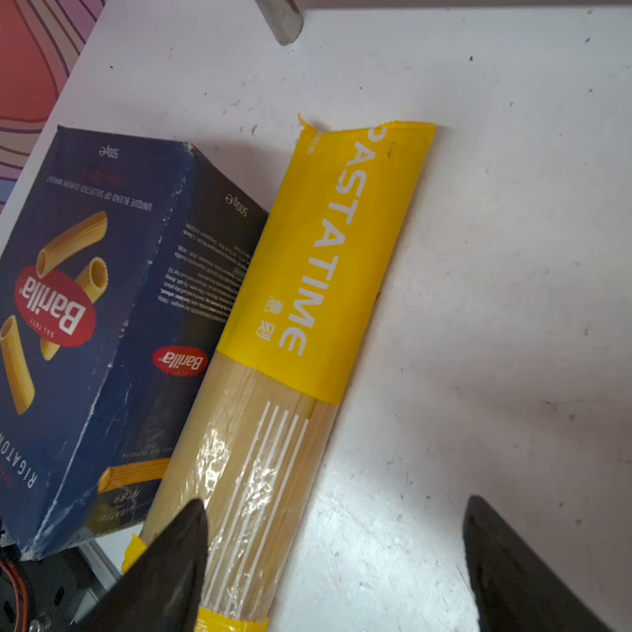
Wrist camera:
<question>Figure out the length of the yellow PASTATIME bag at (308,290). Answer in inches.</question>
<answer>Around 5.4 inches.</answer>
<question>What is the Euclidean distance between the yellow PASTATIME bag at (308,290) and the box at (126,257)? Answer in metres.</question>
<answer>Around 0.093 metres.</answer>
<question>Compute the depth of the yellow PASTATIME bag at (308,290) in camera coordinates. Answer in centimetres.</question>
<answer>Around 18.9 centimetres.</answer>
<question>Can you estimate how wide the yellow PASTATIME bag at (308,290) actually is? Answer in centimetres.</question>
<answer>Around 7.5 centimetres.</answer>
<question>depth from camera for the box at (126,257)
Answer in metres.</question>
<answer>Around 0.179 metres.</answer>
